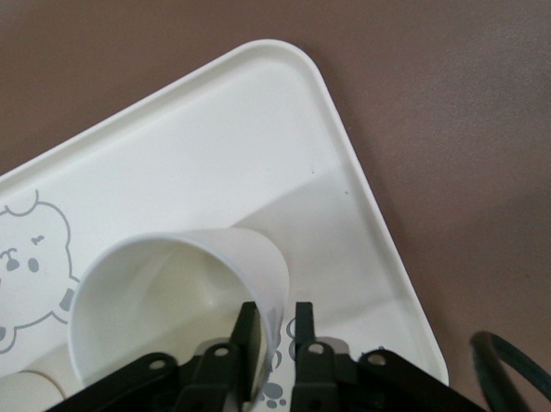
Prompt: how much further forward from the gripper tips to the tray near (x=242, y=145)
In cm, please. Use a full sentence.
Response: Along where the gripper points, the separation between its tips and the tray near (x=242, y=145) is 5.1 centimeters.

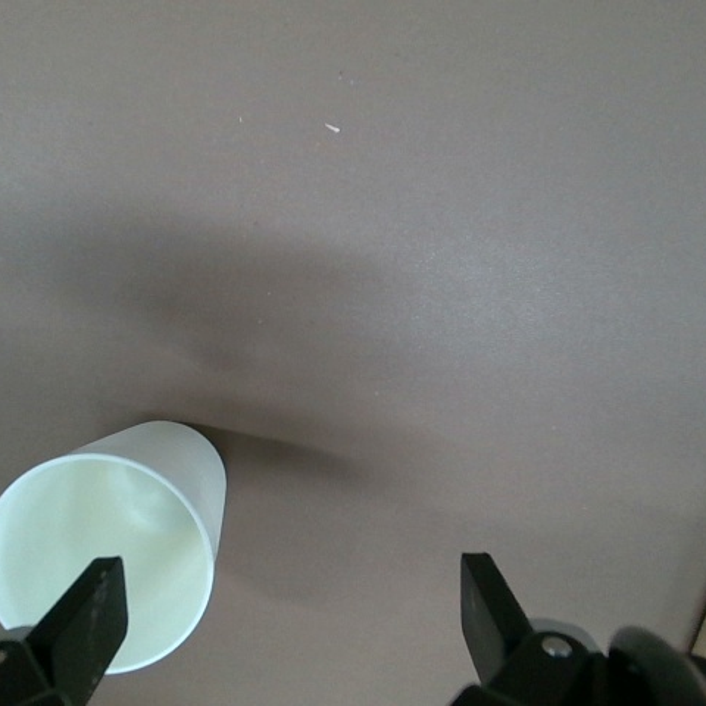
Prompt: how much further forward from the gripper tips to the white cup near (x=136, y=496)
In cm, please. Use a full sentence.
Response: Along where the gripper points, the separation between its tips and the white cup near (x=136, y=496) is 10.0 centimeters.

